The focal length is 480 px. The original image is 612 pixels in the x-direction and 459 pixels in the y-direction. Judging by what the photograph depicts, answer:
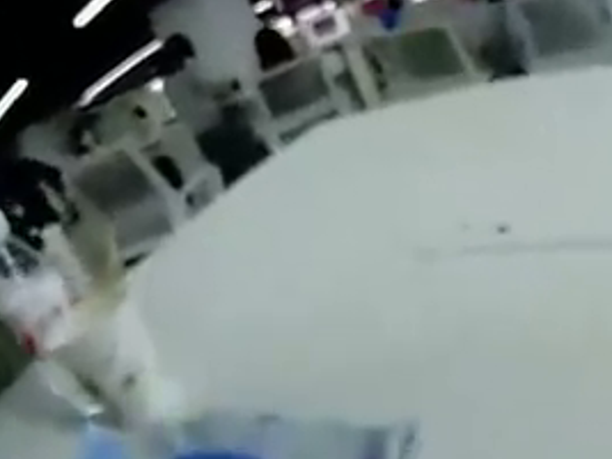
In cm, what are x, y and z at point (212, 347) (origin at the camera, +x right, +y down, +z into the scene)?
(-7.4, 9.1, 36.7)

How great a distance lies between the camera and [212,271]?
516 mm

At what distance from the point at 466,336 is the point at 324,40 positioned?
3.42 m

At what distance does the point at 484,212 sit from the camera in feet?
1.25

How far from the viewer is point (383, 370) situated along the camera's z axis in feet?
0.86

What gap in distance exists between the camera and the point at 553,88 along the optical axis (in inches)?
25.77

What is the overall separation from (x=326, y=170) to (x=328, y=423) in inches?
19.59

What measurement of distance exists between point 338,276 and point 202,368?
128 mm

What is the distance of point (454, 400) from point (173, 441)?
16.2cm

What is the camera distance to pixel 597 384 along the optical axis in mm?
185

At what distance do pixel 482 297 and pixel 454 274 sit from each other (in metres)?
0.04

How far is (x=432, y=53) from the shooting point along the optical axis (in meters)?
2.11

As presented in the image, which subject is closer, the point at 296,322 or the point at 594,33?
the point at 296,322

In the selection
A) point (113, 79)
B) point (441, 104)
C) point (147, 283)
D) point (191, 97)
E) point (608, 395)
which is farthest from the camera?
point (113, 79)

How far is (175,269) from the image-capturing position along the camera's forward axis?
23.01 inches

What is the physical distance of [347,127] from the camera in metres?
0.92

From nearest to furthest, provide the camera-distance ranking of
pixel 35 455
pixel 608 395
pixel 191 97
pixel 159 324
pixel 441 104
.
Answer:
pixel 608 395 → pixel 35 455 → pixel 159 324 → pixel 441 104 → pixel 191 97

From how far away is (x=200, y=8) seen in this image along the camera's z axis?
194.54 inches

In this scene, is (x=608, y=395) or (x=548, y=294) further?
(x=548, y=294)

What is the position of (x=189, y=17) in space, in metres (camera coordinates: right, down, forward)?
(-1.294, -2.390, 4.943)

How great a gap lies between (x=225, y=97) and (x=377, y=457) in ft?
11.34

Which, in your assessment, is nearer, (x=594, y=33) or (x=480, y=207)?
(x=480, y=207)

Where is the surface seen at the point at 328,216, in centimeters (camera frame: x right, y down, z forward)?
(2.4, -1.4, 51.6)
